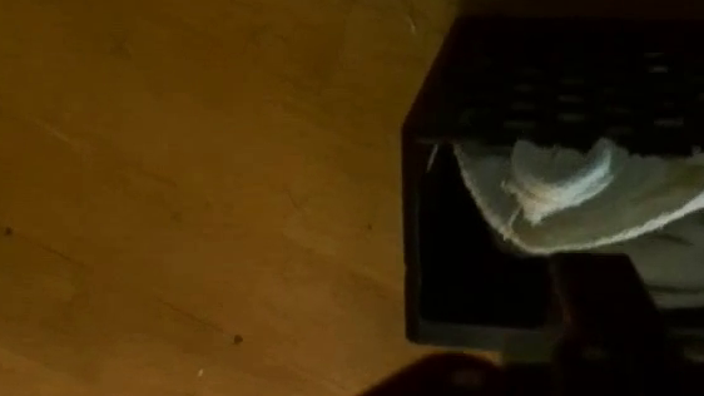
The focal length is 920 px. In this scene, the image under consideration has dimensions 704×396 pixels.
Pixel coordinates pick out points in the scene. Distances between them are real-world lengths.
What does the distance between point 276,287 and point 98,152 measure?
0.370ft

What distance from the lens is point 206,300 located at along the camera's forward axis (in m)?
0.50

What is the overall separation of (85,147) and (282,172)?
10.2cm

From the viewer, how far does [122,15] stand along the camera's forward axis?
0.43 meters

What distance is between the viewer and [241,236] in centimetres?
47.6

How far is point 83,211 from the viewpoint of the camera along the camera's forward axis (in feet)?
1.62

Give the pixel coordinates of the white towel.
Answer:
(625,214)

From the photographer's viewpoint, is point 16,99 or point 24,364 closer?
point 16,99

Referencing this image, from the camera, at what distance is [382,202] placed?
1.469ft

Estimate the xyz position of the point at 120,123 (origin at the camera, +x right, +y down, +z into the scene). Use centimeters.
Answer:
(-11.3, -3.7, 46.2)

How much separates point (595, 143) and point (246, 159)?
23.3 centimetres

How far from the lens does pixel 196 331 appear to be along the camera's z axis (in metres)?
0.51

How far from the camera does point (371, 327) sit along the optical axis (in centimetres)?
48.3

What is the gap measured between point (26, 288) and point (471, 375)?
45.1 cm

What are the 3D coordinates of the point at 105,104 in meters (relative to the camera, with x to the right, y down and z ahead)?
(-0.119, -0.046, 0.459)

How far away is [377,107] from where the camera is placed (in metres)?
0.42

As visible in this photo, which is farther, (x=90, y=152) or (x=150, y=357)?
(x=150, y=357)

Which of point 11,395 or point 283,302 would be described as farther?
point 11,395
